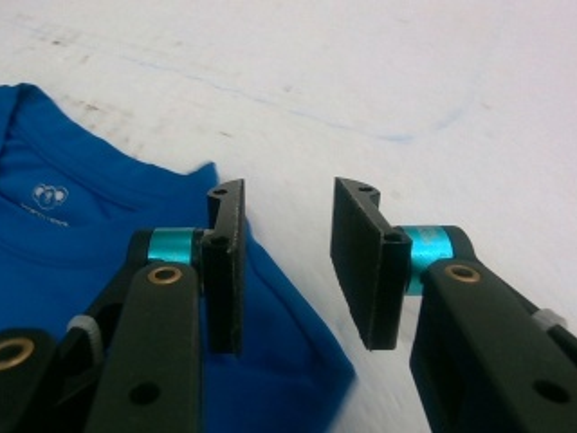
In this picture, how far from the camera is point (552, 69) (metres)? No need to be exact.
approximately 0.18 m
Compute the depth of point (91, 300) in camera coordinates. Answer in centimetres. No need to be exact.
approximately 13 cm
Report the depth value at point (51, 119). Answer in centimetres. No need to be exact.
approximately 18 cm
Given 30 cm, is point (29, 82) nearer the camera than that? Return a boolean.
true
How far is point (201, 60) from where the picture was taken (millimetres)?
approximately 207 mm
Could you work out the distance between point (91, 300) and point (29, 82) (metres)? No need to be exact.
approximately 0.15 m
